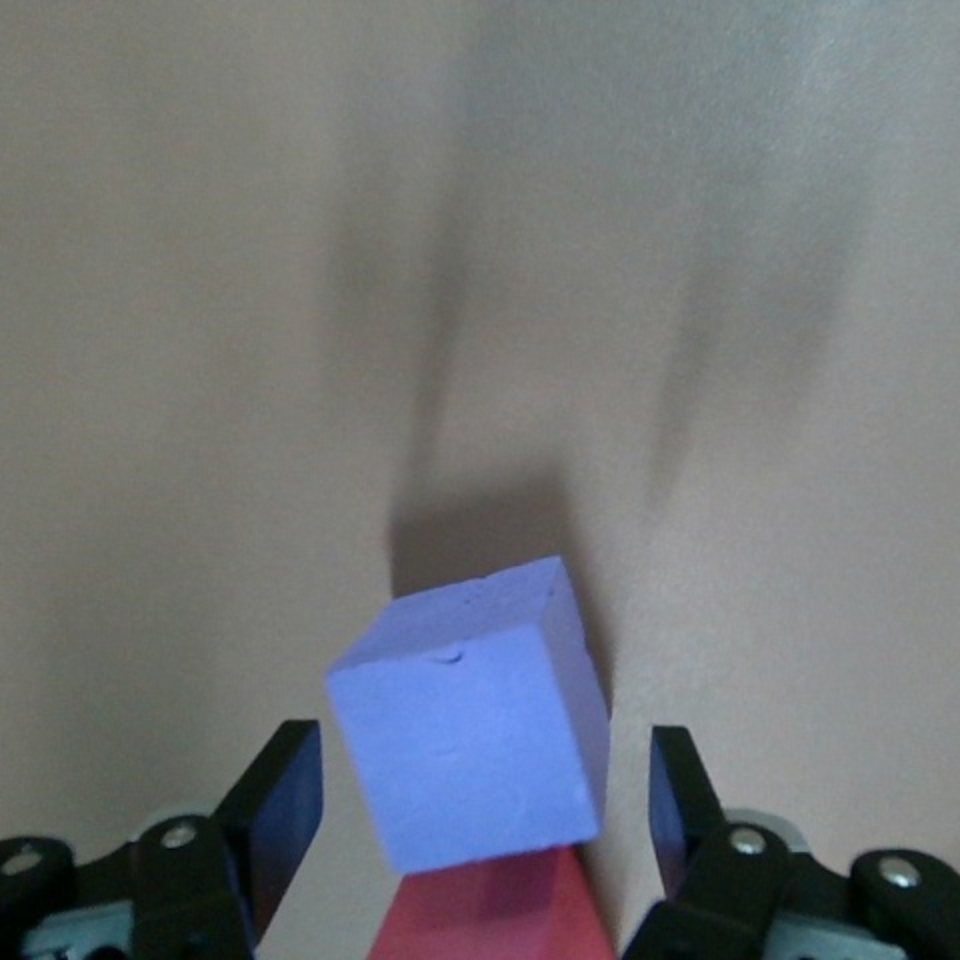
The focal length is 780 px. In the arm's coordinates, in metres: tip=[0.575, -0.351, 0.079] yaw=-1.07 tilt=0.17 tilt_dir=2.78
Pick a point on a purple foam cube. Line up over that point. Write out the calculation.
Purple foam cube: pixel (473, 729)
Going straight down, the gripper lands at: (506, 720)
Gap right in the picture ≈ -0.009 m
Gap up in the picture ≈ -0.003 m
Picture right, in the arm's axes = (cos(yaw), sin(yaw)) = (cos(-1.07), sin(-1.07)) = (0.480, -0.877)
Picture up, in the arm's axes = (-sin(yaw), cos(yaw)) = (0.877, 0.480)
Move = gap right · picture right + gap up · picture up = -0.009 · (0.480, -0.877) + (-0.003) · (0.877, 0.480) = (-0.007, 0.006) m
Goal = tip + move = (0.575, -0.351) + (-0.007, 0.006) = (0.568, -0.345) m
Distance to move = √((-0.007)² + 0.006²) = 0.009 m
Already lined up (within 0.02 m)? 0.009 < 0.02, so yes
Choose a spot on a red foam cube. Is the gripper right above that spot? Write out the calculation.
Red foam cube: pixel (489, 911)
Going straight down, the gripper lands at: (506, 720)
Gap right in the picture ≈ -0.013 m
Gap up in the picture ≈ -0.080 m
Picture right, in the arm's axes = (cos(yaw), sin(yaw)) = (cos(-1.07), sin(-1.07)) = (0.480, -0.877)
Picture up, in the arm's axes = (-sin(yaw), cos(yaw)) = (0.877, 0.480)
Move = gap right · picture right + gap up · picture up = -0.013 · (0.480, -0.877) + (-0.080) · (0.877, 0.480) = (-0.076, -0.027) m
Goal = tip + move = (0.575, -0.351) + (-0.076, -0.027) = (0.499, -0.378) m
Distance to move = √((-0.076)² + (-0.027)²) = 0.081 m
Lined up (within 0.02 m)? 0.081 ≥ 0.02, so no
